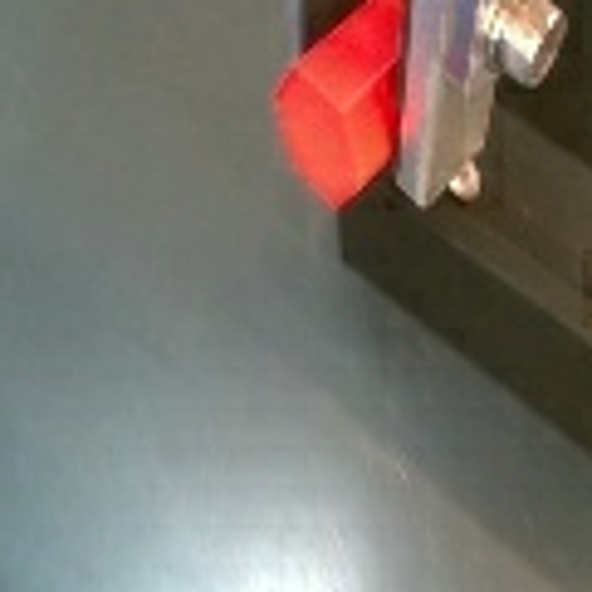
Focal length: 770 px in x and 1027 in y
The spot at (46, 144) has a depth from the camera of 10.0 in.
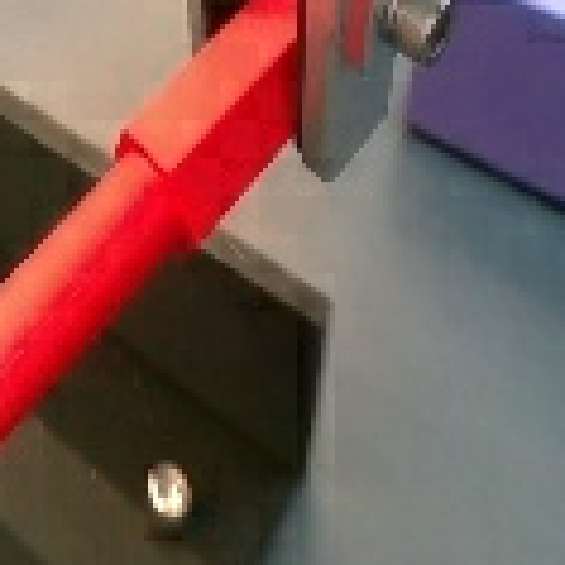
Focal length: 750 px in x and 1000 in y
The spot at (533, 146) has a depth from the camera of 10.1 in.
